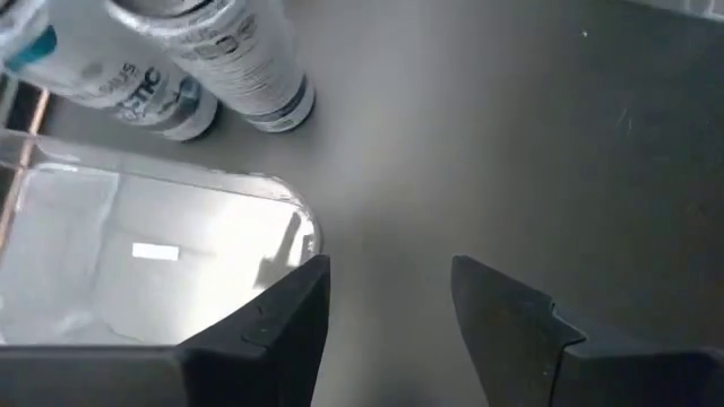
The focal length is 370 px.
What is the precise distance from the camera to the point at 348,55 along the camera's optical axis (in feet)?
0.91

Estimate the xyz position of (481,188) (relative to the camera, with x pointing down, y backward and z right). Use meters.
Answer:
(-0.014, -0.272, 0.086)

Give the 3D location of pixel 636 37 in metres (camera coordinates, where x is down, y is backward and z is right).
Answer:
(-0.130, -0.277, 0.207)

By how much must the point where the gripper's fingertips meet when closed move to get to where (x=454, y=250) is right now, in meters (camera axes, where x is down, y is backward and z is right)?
(0.013, -0.161, 0.056)

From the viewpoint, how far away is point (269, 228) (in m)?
0.27

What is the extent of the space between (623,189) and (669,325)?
0.10 metres

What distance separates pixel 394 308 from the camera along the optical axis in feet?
0.88

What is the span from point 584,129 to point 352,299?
0.21 m

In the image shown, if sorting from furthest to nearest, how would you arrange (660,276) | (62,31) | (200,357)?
(660,276), (62,31), (200,357)

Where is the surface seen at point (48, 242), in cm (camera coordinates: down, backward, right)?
(2.6, -27.2, -23.8)

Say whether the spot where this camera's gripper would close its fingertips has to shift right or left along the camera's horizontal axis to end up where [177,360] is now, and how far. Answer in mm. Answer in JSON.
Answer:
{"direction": "left", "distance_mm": 28}

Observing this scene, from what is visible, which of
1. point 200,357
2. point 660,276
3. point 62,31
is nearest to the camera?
point 200,357

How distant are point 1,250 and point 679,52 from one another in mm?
533

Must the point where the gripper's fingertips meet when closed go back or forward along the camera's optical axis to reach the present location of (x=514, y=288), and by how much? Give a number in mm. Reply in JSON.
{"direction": "back", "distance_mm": 30}

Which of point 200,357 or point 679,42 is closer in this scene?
point 200,357

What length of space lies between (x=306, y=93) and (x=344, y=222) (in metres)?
0.10

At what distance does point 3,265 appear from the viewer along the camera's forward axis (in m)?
0.27

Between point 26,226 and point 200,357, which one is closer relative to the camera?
point 200,357

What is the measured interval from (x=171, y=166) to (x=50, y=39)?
14.6 cm

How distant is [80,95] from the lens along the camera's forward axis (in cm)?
17.0

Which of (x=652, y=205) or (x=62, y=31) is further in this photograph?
(x=652, y=205)

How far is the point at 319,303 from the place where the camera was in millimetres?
86

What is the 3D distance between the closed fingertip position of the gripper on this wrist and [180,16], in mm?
111

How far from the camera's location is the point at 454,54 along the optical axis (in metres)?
0.28

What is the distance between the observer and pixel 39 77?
0.486 feet

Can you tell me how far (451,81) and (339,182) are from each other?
11.4 cm

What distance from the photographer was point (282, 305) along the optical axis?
0.07 meters
